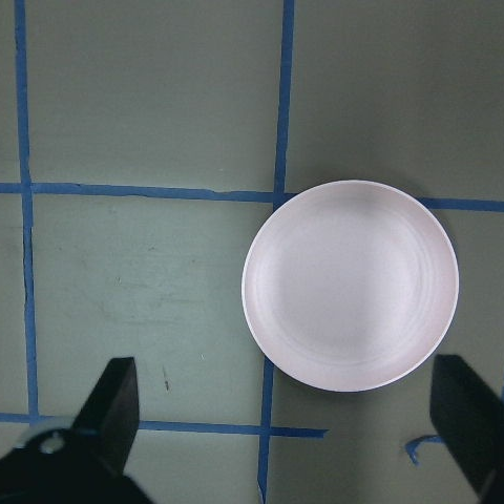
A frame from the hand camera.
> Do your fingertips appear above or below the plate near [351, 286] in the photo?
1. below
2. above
1
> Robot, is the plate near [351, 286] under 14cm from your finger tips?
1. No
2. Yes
1
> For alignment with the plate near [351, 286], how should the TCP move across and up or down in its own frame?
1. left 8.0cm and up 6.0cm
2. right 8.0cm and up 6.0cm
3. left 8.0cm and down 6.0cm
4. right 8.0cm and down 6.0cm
4
